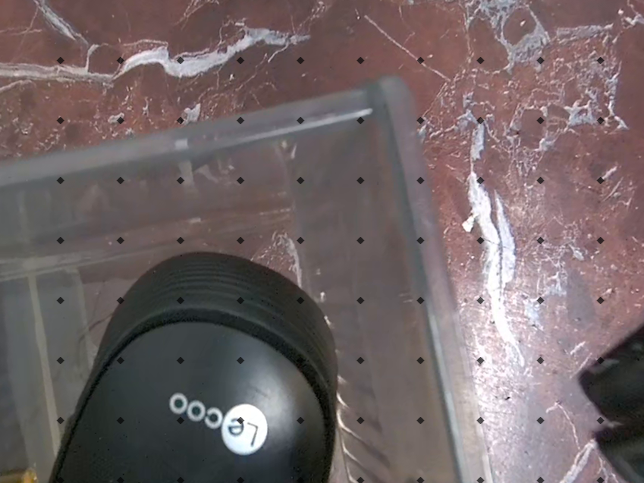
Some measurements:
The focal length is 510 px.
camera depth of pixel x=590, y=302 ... 32.8 cm
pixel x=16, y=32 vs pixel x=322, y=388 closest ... pixel x=322, y=388
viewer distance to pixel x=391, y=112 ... 8.6 cm
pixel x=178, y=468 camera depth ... 9.9 cm
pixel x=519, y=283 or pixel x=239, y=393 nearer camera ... pixel x=239, y=393
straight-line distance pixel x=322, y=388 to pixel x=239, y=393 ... 1.8 cm
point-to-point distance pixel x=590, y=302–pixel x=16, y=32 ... 36.6 cm
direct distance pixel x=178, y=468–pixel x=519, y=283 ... 26.0 cm
